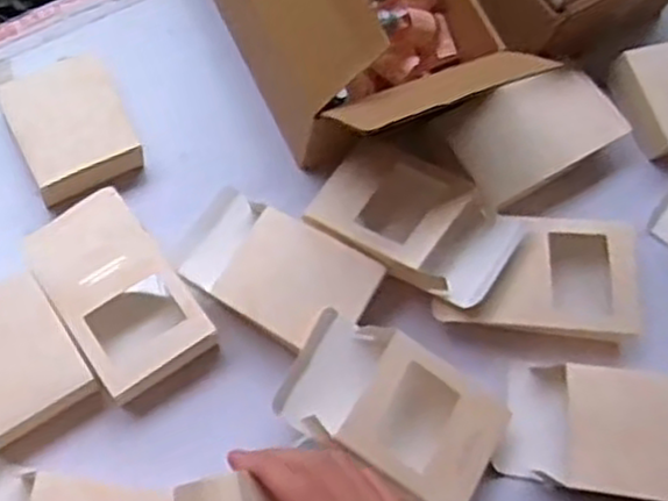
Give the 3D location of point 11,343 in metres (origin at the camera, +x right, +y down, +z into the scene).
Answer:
(-0.237, 0.069, 0.589)

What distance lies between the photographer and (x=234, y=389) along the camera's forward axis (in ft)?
2.082

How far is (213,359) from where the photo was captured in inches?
25.09

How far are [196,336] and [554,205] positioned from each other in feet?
1.105

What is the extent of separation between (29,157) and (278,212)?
0.677 feet

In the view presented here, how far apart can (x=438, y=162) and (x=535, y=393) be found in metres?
0.196

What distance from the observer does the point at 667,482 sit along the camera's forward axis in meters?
0.626

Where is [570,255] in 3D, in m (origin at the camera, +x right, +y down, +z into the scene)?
(0.178, 0.003, 0.678)

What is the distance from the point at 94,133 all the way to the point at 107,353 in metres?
0.182

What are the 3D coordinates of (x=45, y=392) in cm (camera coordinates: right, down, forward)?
(-20.9, 10.3, 58.6)

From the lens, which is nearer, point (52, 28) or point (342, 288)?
point (342, 288)

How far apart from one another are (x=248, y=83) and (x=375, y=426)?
32.4 centimetres

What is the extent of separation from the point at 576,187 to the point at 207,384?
358 millimetres

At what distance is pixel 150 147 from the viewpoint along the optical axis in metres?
0.707

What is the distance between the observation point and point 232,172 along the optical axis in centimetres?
70.2

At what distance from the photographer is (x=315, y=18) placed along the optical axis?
636 mm

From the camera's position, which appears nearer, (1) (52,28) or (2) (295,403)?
(2) (295,403)

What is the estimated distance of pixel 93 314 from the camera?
603 mm

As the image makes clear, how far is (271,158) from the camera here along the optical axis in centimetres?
71.1

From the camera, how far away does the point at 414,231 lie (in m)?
0.641

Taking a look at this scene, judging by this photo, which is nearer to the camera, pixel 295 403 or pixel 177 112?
pixel 295 403
